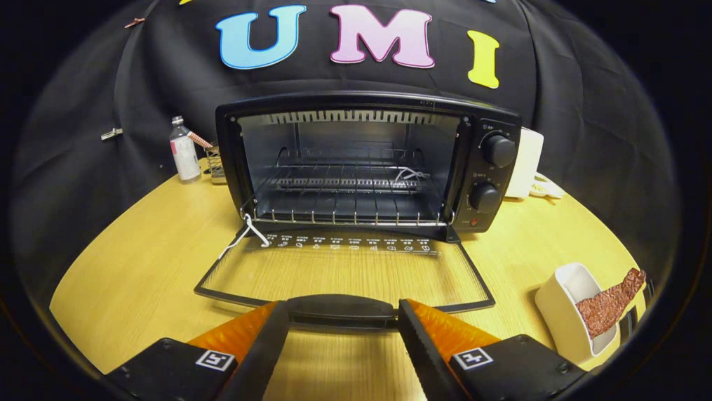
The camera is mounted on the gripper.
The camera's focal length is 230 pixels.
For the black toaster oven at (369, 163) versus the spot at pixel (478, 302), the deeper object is the black toaster oven at (369, 163).
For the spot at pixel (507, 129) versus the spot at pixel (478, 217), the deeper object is the spot at pixel (478, 217).
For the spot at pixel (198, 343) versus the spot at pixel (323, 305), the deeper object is the spot at pixel (323, 305).
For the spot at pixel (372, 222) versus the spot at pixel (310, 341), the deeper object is the spot at pixel (372, 222).
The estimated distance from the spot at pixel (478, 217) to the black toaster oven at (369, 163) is 8.5 inches.
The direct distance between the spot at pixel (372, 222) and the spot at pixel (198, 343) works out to 9.4 inches.
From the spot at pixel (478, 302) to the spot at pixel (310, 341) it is 6.4 inches.
